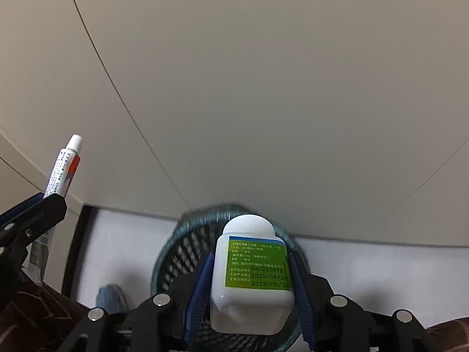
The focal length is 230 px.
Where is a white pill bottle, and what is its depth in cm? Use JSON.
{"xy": [251, 295], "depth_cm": 9.5}
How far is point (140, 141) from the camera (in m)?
0.270
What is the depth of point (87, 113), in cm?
21.6
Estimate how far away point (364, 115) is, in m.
0.181
